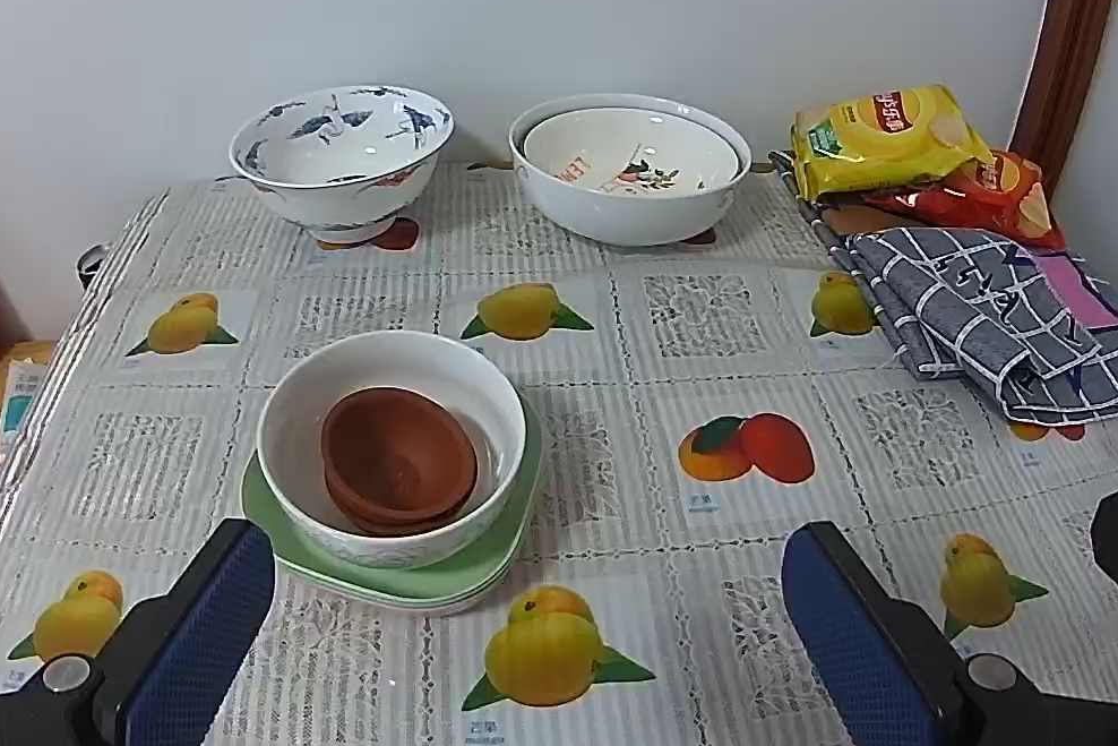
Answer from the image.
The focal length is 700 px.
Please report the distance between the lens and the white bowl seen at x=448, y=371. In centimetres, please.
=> About 34.6 centimetres.
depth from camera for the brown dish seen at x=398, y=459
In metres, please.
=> About 0.320 metres.
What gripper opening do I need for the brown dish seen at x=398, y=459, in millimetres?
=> About 70 millimetres.
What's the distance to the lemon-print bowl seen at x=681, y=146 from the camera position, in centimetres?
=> About 59.3 centimetres.
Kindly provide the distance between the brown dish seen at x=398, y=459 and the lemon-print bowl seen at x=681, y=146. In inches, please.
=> About 16.0 inches.
